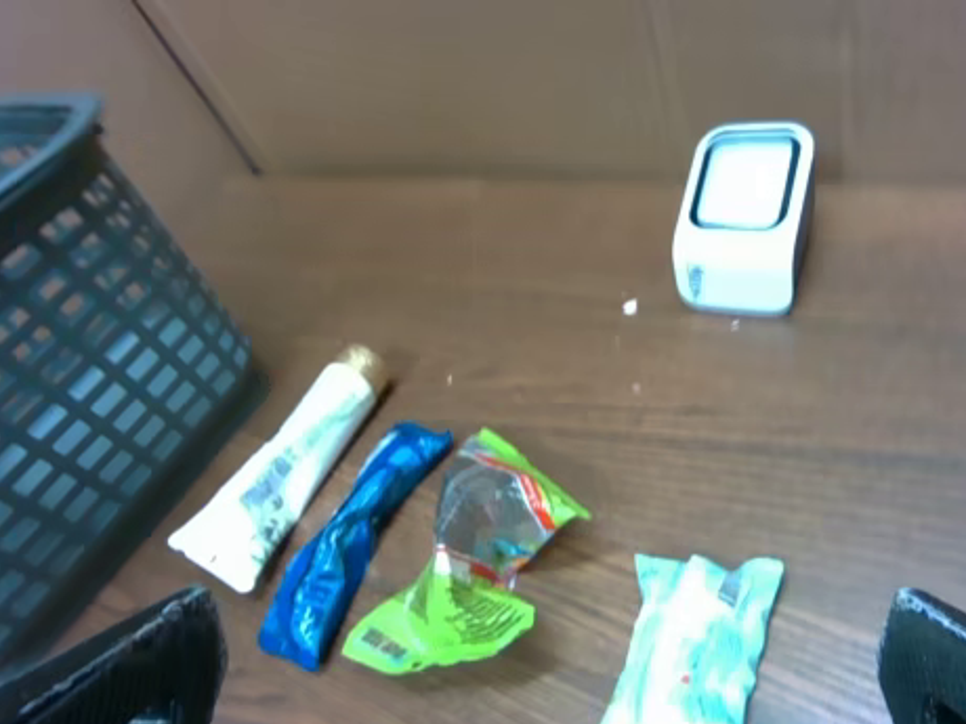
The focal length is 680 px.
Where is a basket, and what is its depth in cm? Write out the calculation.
Position in the image: (66, 349)
Endpoints: (67, 97), (67, 590)
Apparent size = 590 - 97 = 493 px
True size ≈ 37.2 cm
Distance from the camera = focal length * true size / apparent size = 680 * 37.2 / 493 = 51.3 cm
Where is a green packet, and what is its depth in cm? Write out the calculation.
Position in the image: (444, 626)
Endpoints: (416, 670), (535, 471)
Apparent size = sqrt((535 - 416)^2 + (670 - 471)^2) = 232 px
True size ≈ 13.9 cm
Distance from the camera = focal length * true size / apparent size = 680 * 13.9 / 232 = 40.7 cm
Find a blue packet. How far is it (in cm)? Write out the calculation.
Position in the image: (324, 576)
Endpoints: (280, 655), (416, 426)
Apparent size = sqrt((416 - 280)^2 + (655 - 426)^2) = 266 px
True size ≈ 18.4 cm
Distance from the camera = focal length * true size / apparent size = 680 * 18.4 / 266 = 47.0 cm
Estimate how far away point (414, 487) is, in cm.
52.5
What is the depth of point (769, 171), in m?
0.50
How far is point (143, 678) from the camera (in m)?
0.08
